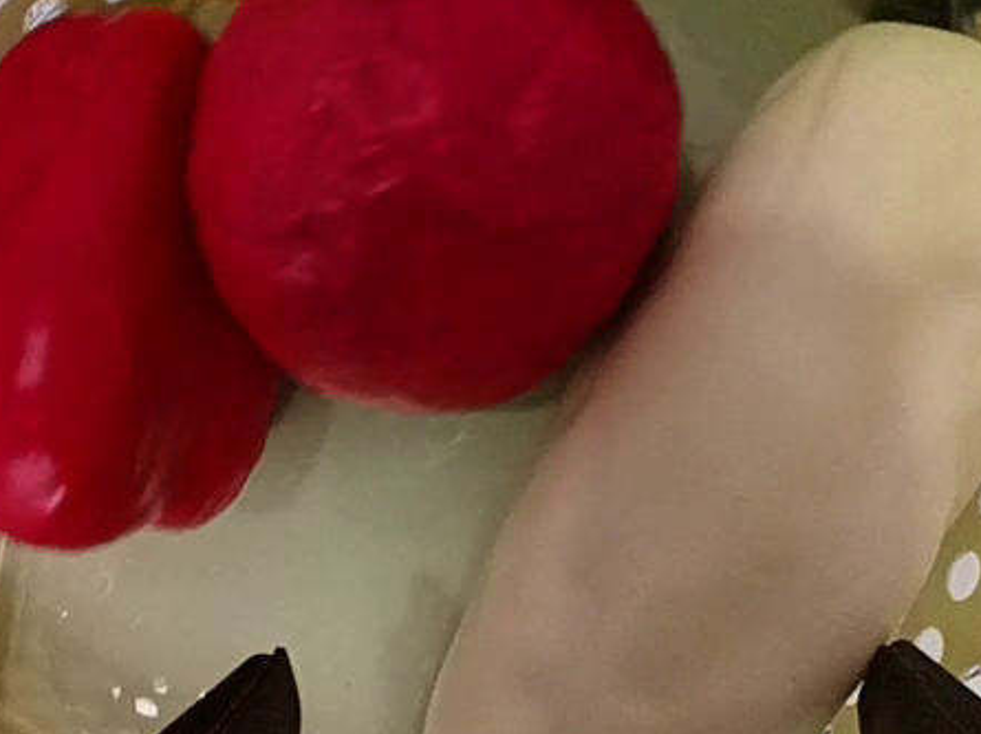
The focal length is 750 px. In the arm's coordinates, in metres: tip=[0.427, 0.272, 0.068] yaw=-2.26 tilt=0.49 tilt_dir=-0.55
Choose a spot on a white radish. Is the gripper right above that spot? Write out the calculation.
White radish: pixel (726, 530)
Where the gripper would land: (580, 695)
Offset right in the image ≈ 0.019 m
Offset up in the image ≈ 0.025 m
Image right, in the arm's axes = (cos(yaw), sin(yaw)) = (cos(-2.26), sin(-2.26)) = (-0.636, -0.772)
Image up, in the arm's axes = (-sin(yaw), cos(yaw)) = (0.772, -0.636)
Move = offset right × image right + offset up × image up = 0.019 × (-0.636, -0.772) + 0.025 × (0.772, -0.636) = (0.007, -0.031) m
Goal = tip + move = (0.427, 0.272) + (0.007, -0.031) = (0.434, 0.241) m
Distance to move = √(0.007² + (-0.031)²) = 0.032 m
Lined up (within 0.02 m)? 0.032 ≥ 0.02, so no
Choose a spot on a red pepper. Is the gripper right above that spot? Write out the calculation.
Red pepper: pixel (69, 369)
Where the gripper would land: (580, 695)
Offset right in the image ≈ -0.065 m
Offset up in the image ≈ 0.046 m
Image right, in the arm's axes = (cos(yaw), sin(yaw)) = (cos(-2.26), sin(-2.26)) = (-0.636, -0.772)
Image up, in the arm's axes = (-sin(yaw), cos(yaw)) = (0.772, -0.636)
Move = offset right × image right + offset up × image up = -0.065 × (-0.636, -0.772) + 0.046 × (0.772, -0.636) = (0.077, 0.021) m
Goal = tip + move = (0.427, 0.272) + (0.077, 0.021) = (0.504, 0.293) m
Distance to move = √(0.077² + 0.021²) = 0.080 m
Lined up (within 0.02 m)? 0.080 ≥ 0.02, so no
